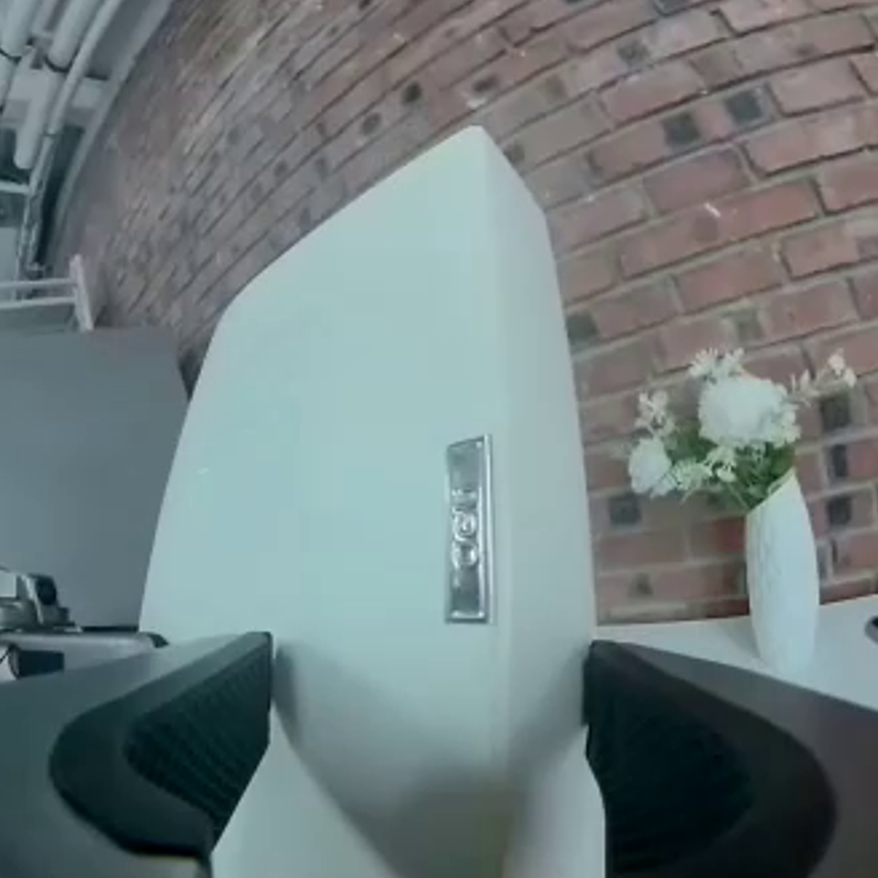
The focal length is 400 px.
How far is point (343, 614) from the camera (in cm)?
8.5
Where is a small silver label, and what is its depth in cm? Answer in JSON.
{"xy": [467, 534], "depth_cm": 7.3}
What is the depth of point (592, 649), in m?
0.080
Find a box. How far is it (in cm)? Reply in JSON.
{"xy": [389, 635], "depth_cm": 7.6}
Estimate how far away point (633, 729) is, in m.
0.060
